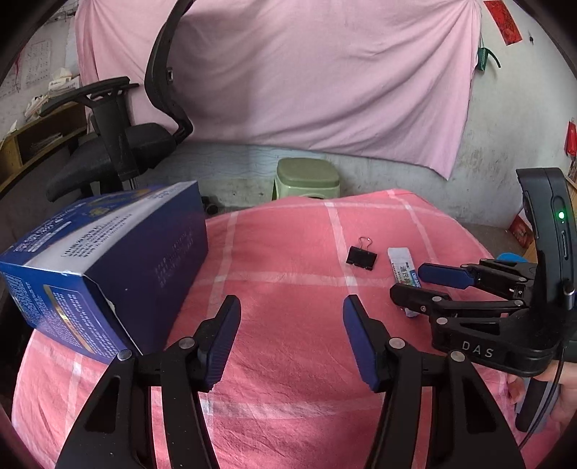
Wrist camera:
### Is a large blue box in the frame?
yes

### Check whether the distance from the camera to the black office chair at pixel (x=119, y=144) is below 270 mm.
no

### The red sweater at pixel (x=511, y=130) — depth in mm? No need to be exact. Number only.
no red sweater in this image

